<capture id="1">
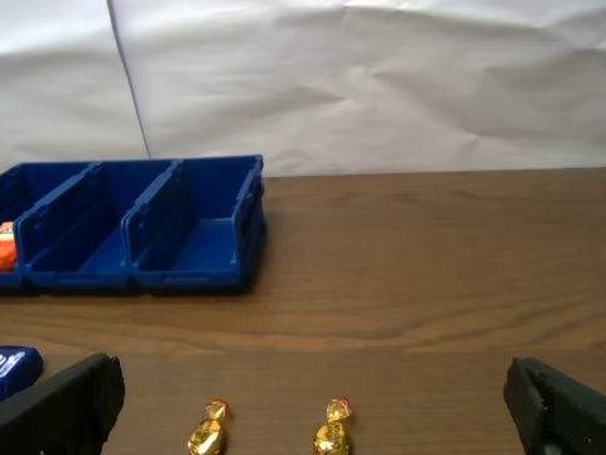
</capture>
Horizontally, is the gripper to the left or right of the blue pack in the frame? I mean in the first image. right
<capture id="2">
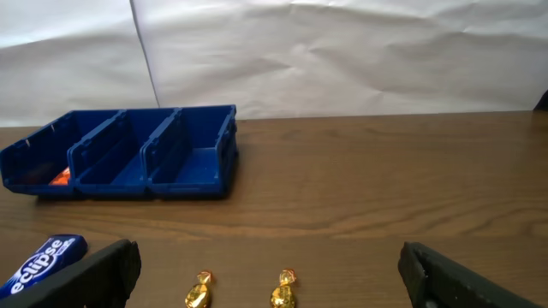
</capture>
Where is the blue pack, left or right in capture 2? left
